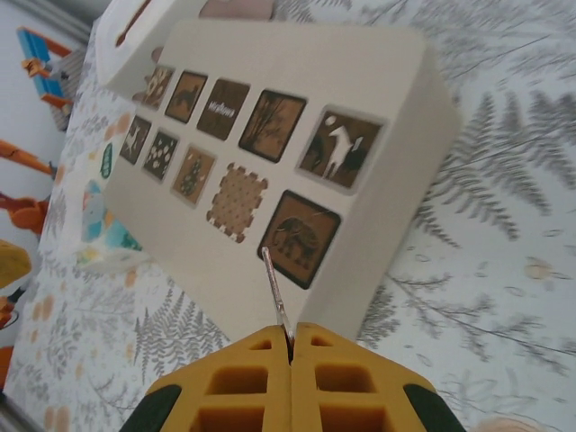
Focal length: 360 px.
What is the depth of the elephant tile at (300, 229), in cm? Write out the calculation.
True size ≈ 3.8 cm
Endpoints: (280, 272), (314, 202)
Size in pixels = √((314 - 280)² + (272 - 202)²) = 78 px
Depth = focal length · true size / size in pixels = 360 · 3.8 / 78 = 17.5 cm
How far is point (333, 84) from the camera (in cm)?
18.3
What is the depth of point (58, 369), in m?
0.479
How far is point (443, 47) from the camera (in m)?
0.241
